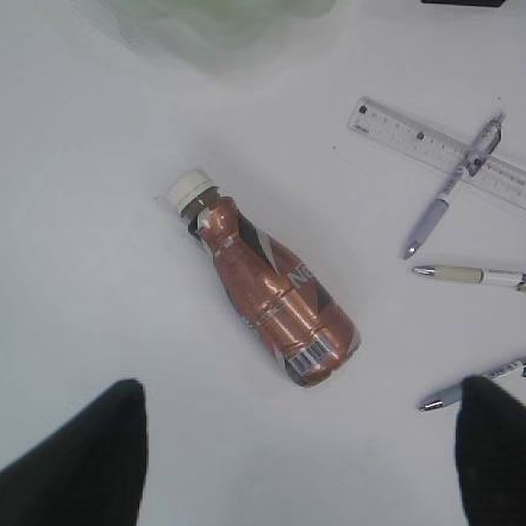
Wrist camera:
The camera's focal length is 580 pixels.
How far sideways must you move the gripper to be aligned with the grey pen at (x=488, y=137)?
Answer: 0.153 meters to the right
What advance is still needed to bring the fingertips level with the grey pen at (x=488, y=137)?
Answer: 0.378 meters
